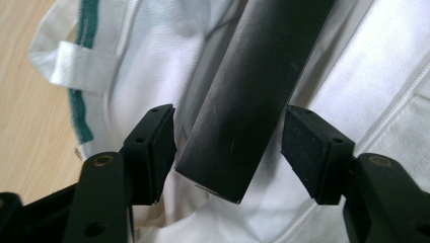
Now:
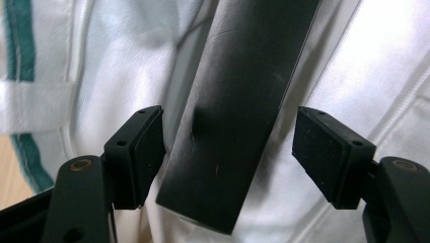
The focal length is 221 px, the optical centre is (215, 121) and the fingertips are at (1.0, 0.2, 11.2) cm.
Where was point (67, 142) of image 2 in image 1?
[104, 108]
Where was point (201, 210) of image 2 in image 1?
[216, 178]
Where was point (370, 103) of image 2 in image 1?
[372, 100]
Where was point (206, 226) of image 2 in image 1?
[218, 194]
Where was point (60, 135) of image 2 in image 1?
[100, 100]
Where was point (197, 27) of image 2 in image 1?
[224, 25]
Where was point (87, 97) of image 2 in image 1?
[125, 73]
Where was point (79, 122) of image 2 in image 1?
[115, 93]
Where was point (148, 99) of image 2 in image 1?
[176, 81]
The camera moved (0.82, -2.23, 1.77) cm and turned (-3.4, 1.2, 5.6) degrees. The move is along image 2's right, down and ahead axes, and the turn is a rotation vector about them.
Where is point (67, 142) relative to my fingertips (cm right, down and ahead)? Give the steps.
In image 1: (104, 108)
Lens distortion: small
With the camera's turn undone = (104, 108) rotated by (3.4, -1.2, -5.6) degrees = (96, 106)
Disparity in y = 106 - 142 = -36 px
Pixels from centre = 106 - 121 = -15 px
Depth = (focal length * move down - pixels from centre * move ahead) / disparity = (221 * (-2.23) - (-15) * 1.77) / (-36) = (-492.83 - (-26.55)) / (-36) = -466.28 / (-36) = 13.0 cm
Right of the camera = (x - centre x) * depth / focal length = (67 - 215) * 13.0 / 221 = -8.7 cm
Down from the camera = (y - centre y) * depth / focal length = (142 - 121) * 13.0 / 221 = 1.2 cm
From the fingertips = (right, down, depth) - fingertips = (-8.7, 1.2, 13.0) - (1.0, 0.2, 11.2) = (-9.7, 1.0, 1.8) cm
Between the fingers? no
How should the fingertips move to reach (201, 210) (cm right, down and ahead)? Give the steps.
In image 1: (216, 178)
Lens distortion: small
With the camera's turn undone = (216, 178) rotated by (3.4, -1.2, -5.6) degrees = (216, 164)
Disparity in y = 164 - 210 = -46 px
Pixels from centre = 164 - 121 = 43 px
Depth = (focal length * move down - pixels from centre * move ahead) / disparity = (221 * (-2.23) - 43 * 1.77) / (-46) = (-492.83 - 76.11) / (-46) = -568.94 / (-46) = 12.4 cm
Right of the camera = (x - centre x) * depth / focal length = (201 - 215) * 12.4 / 221 = -0.8 cm
Down from the camera = (y - centre y) * depth / focal length = (210 - 121) * 12.4 / 221 = 5.0 cm
From the fingertips = (right, down, depth) - fingertips = (-0.8, 5.0, 12.4) - (1.0, 0.2, 11.2) = (-1.8, 4.8, 1.2) cm
Between the fingers? no
